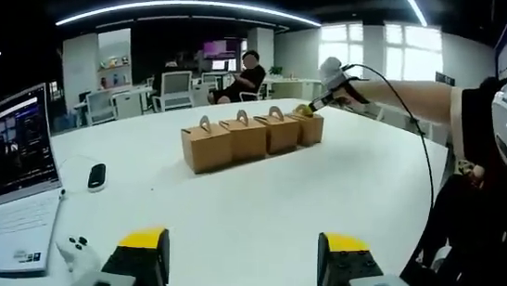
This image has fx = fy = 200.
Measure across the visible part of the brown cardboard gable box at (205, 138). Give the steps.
Physical span ~ 12.4 cm
Endpoints: (201, 118), (213, 169)
Apparent span = sqrt((213 - 201)**2 + (169 - 118)**2) = 52 px
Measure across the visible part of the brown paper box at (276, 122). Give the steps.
Physical span ~ 12.8 cm
Endpoints: (271, 108), (288, 150)
Apparent span = sqrt((288 - 271)**2 + (150 - 108)**2) = 45 px
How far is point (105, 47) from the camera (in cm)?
289.2
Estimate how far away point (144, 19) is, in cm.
389.4
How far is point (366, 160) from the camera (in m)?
0.470
